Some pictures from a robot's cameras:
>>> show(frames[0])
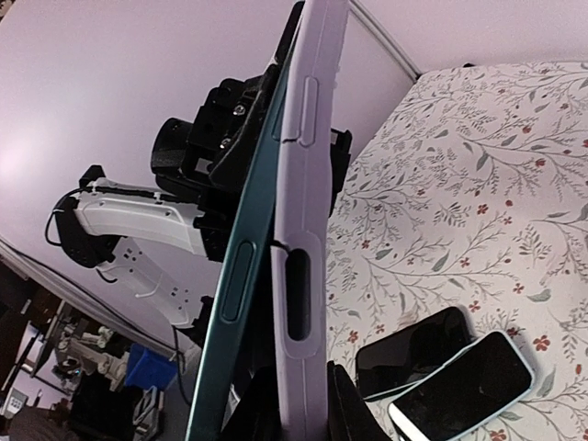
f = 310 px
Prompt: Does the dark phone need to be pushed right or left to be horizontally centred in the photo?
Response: left

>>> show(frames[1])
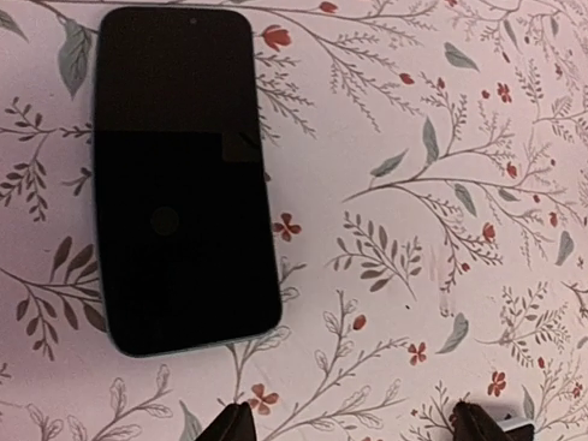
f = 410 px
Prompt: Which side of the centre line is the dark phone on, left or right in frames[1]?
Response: left

